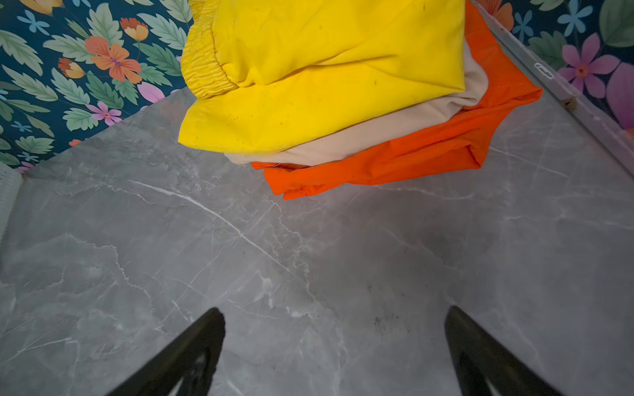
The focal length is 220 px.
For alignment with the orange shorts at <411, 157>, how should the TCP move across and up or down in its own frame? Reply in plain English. That's 74 millimetres right and 23 millimetres up.
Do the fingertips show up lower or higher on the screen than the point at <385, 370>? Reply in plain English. In the image, the fingertips appear higher than the point at <385, 370>.
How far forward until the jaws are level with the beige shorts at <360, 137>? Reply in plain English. Around 139 millimetres to go.
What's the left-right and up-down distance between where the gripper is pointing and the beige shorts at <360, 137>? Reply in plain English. Slide 29 millimetres right and 38 millimetres up.
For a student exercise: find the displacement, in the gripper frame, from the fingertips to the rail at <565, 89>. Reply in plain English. 261 millimetres right, 72 millimetres up and 202 millimetres forward from the fingertips.
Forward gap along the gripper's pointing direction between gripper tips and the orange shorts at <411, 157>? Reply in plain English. Looks like 128 millimetres.
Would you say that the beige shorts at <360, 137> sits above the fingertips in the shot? Yes.
